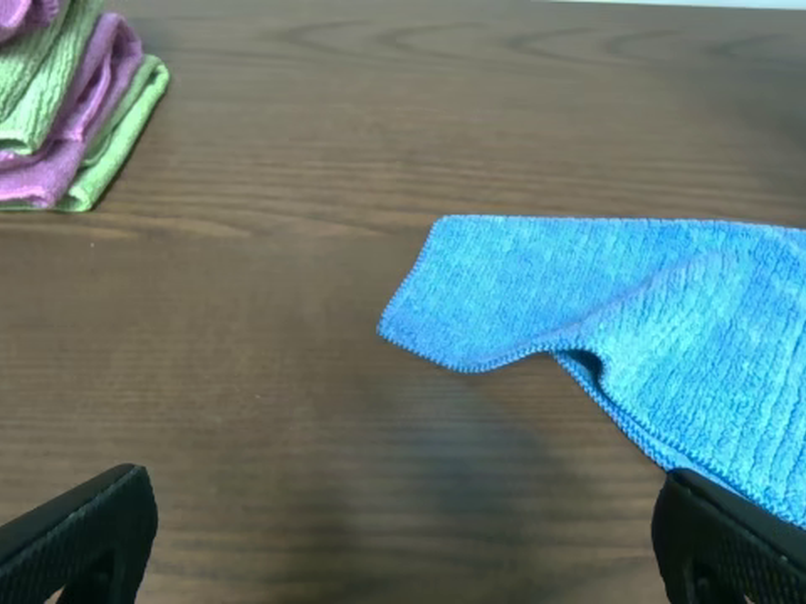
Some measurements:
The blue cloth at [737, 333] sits 9.5 inches from the gripper's fingertips.
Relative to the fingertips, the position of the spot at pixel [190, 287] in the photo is higher.
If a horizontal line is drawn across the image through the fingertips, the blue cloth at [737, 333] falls above it.
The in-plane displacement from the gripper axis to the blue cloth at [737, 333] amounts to 6.6 inches right and 2.3 inches down.
